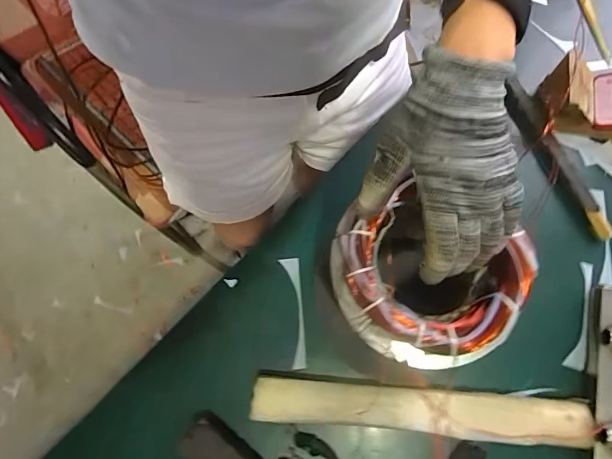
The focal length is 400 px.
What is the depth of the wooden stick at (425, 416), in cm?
40.4
